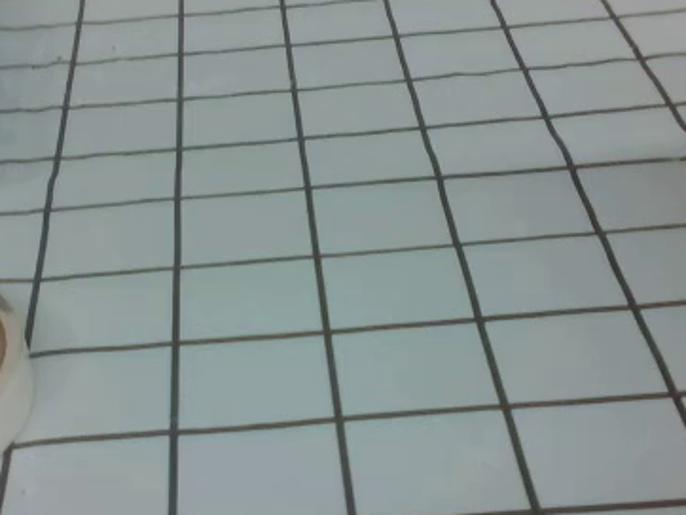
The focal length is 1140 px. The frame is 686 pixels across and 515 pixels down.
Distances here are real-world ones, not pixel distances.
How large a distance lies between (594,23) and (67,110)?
231 mm

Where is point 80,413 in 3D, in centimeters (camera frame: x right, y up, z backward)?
(-7.6, -4.5, -32.6)

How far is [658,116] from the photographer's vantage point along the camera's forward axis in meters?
0.458

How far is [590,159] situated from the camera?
1.423 ft

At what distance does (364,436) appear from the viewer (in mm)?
320

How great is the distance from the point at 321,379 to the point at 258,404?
0.069ft

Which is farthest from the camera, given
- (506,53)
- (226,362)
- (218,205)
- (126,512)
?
(506,53)

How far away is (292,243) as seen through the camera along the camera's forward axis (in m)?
0.392

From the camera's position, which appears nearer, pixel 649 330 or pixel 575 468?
pixel 575 468

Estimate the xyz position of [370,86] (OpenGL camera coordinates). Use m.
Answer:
(0.011, 0.070, -0.479)

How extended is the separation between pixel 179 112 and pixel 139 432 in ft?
0.588

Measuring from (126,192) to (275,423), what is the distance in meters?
0.131

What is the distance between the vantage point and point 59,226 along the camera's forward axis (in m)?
0.400

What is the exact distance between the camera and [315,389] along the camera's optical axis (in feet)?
1.099

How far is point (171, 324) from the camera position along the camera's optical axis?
358mm

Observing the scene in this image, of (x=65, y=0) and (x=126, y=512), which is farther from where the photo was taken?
(x=65, y=0)

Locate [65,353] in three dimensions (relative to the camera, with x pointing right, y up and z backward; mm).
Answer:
(-85, -29, -347)

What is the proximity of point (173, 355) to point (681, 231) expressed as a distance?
17.7cm

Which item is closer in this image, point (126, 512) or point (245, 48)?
point (126, 512)

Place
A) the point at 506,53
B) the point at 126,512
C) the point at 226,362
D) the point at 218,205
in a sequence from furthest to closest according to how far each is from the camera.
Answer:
1. the point at 506,53
2. the point at 218,205
3. the point at 226,362
4. the point at 126,512

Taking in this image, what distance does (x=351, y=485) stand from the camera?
12.04 inches

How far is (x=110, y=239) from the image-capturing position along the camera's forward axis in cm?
39.4

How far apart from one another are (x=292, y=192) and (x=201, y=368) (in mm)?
97
